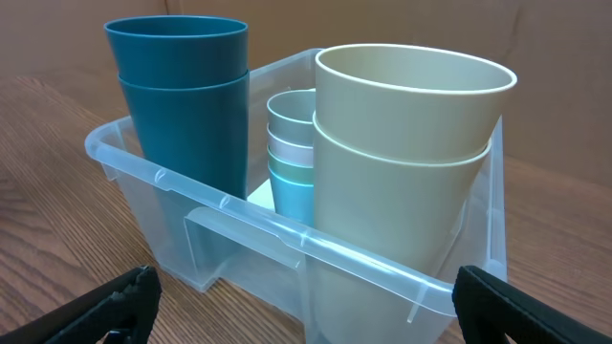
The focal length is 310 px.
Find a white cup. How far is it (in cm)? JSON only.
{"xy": [411, 99], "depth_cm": 11.8}
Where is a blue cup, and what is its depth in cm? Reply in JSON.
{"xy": [179, 52], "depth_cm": 17.6}
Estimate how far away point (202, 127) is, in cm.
20.5
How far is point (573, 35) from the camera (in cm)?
40.5
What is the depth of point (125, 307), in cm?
7.8
